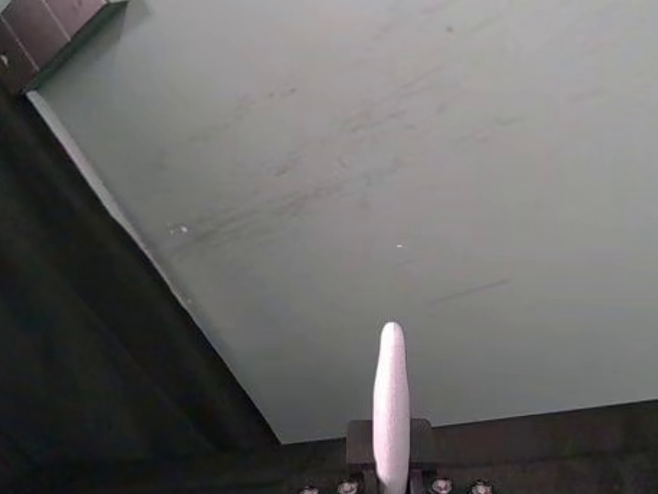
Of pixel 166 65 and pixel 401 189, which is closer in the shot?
pixel 401 189

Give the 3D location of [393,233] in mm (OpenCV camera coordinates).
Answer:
(84, -18, 735)

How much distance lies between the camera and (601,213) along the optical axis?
24.01 inches

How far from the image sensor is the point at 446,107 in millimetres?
625

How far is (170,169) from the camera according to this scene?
2.764 ft

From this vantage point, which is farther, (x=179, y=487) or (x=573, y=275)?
(x=573, y=275)

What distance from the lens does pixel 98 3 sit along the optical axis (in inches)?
27.58

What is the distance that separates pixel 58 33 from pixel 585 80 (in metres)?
0.656

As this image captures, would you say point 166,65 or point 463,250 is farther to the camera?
point 166,65

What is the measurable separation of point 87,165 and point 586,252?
74.1 centimetres

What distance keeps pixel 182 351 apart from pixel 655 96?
76.3 centimetres

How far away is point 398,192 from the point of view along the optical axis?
703 mm

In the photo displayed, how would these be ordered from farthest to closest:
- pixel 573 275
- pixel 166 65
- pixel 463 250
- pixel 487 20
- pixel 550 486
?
pixel 166 65, pixel 463 250, pixel 573 275, pixel 487 20, pixel 550 486

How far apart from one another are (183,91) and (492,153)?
0.416 meters

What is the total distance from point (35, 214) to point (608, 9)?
80.9cm

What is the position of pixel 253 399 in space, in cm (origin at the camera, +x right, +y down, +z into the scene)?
(-13.3, 26.9, 102.2)

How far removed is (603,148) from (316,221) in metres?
0.370

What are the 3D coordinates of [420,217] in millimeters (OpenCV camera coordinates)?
(115, -38, 707)

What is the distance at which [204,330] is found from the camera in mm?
991

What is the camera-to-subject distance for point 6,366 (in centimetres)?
85.3

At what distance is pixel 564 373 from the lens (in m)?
0.729

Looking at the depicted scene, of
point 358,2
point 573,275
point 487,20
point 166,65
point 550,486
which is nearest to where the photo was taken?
point 550,486

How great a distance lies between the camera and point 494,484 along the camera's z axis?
35.5 centimetres
